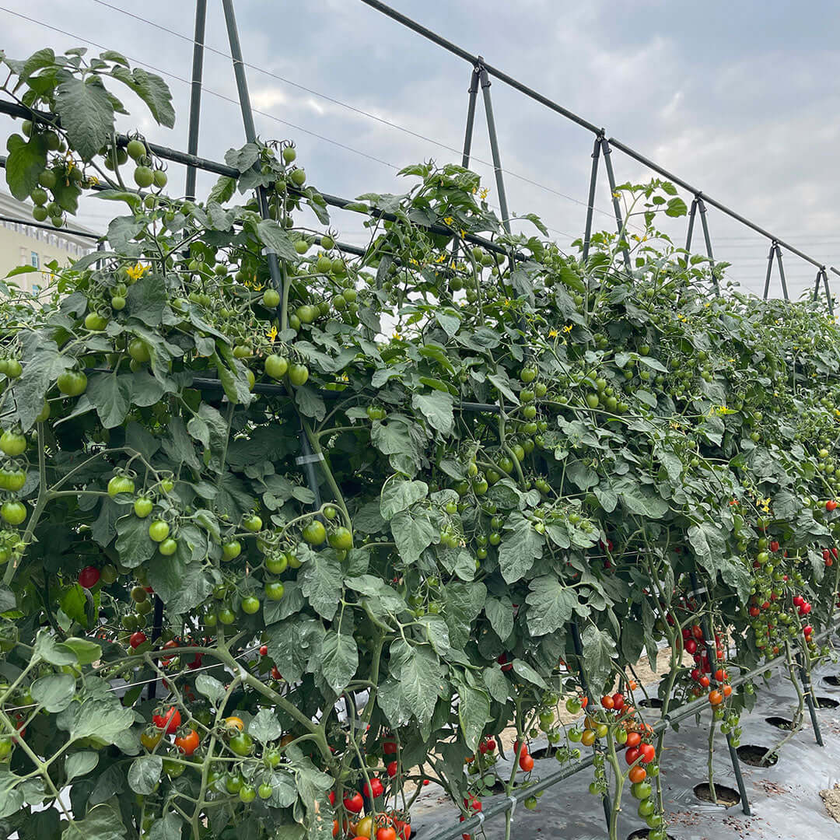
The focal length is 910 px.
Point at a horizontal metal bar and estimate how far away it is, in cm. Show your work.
Pixel: (711, 201)
Endpoints: (610, 138), (833, 270)
Apparent size = √((833 - 610)² + (270 - 138)²) = 259 px
Actual size ≈ 111.6 cm
Distance = focal length · actual size / apparent size = 910 · 111.6 / 259 = 392.1 cm
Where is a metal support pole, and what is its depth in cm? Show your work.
Pixel: (710, 652)
Endpoints: (701, 202), (747, 816)
Apparent size = √((747 - 701)² + (816 - 202)²) = 616 px
Actual size ≈ 187.9 cm
Distance = focal length · actual size / apparent size = 910 · 187.9 / 616 = 277.6 cm
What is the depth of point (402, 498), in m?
1.857
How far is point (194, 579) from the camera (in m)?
1.660
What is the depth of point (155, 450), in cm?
170.2
